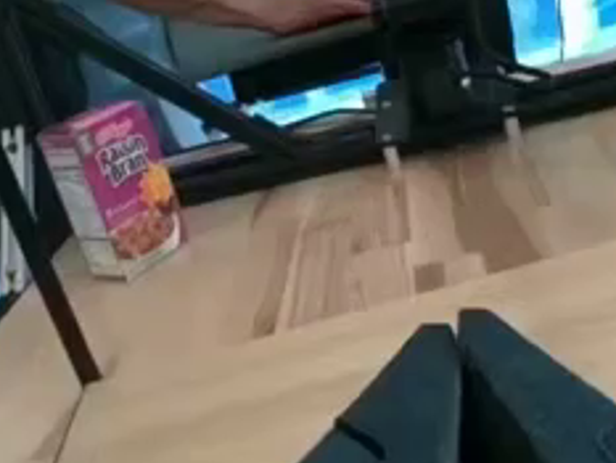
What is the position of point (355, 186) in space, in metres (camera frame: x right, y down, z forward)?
(0.042, -0.039, 0.723)

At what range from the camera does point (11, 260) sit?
0.737 meters

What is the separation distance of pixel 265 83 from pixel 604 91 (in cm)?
46.5

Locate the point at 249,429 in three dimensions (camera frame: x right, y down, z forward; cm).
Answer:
(-2.3, 8.1, 36.0)

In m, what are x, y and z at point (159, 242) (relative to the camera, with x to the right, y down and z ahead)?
(-0.116, 0.008, 0.696)

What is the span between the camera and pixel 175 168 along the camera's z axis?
2.770 feet

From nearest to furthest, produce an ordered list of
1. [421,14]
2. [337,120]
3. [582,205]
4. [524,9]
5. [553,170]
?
[582,205] < [553,170] < [421,14] < [337,120] < [524,9]

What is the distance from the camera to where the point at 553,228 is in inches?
21.49

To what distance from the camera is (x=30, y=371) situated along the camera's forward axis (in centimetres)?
57.3

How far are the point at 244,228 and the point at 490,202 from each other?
204 mm

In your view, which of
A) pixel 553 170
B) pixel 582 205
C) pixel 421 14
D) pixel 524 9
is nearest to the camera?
pixel 582 205

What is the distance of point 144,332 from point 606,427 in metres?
0.526

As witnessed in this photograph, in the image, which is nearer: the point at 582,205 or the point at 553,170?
the point at 582,205

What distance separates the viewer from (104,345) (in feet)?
1.898

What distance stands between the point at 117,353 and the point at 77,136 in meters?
0.169

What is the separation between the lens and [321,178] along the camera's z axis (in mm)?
761

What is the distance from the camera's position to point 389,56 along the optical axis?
0.748 metres

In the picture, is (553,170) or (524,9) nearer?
(553,170)

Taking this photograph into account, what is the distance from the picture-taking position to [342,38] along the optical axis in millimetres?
1042

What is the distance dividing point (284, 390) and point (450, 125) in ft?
1.378

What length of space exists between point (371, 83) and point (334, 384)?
2.374 feet

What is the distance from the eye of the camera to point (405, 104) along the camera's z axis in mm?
755
